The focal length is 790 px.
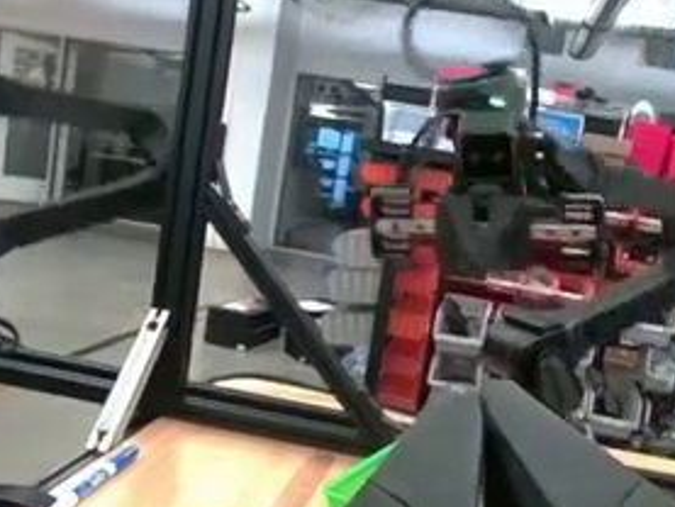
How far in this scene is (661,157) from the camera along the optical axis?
213.0cm

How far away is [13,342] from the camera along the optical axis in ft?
2.772

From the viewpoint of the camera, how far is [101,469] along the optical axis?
62.2 centimetres

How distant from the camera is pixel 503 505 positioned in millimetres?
84

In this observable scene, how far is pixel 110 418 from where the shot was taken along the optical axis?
0.696m

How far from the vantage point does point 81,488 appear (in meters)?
0.588

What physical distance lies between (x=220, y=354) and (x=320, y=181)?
1.501m

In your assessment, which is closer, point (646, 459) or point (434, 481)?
point (434, 481)

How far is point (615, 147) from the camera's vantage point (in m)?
2.144

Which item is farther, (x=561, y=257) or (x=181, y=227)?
(x=181, y=227)

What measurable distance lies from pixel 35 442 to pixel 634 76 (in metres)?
3.542

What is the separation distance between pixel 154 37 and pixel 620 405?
356.0 cm

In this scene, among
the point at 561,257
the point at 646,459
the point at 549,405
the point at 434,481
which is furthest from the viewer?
the point at 646,459

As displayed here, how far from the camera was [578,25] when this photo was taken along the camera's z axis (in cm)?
441.5

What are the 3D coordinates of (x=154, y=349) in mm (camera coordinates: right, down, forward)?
(-169, 90, 750)

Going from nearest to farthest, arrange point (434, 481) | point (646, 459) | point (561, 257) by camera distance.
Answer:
point (434, 481) → point (561, 257) → point (646, 459)

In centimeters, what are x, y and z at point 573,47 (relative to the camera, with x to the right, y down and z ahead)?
(134.3, -116.4, 442.6)

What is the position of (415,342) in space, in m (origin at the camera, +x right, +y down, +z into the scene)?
(0.264, 0.298, 2.626)

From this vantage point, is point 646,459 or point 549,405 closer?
point 549,405

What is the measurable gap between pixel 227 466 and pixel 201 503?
0.246ft

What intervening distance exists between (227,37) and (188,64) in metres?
0.044

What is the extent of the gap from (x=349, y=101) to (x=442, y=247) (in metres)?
4.268

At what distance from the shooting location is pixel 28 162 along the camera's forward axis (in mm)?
4474
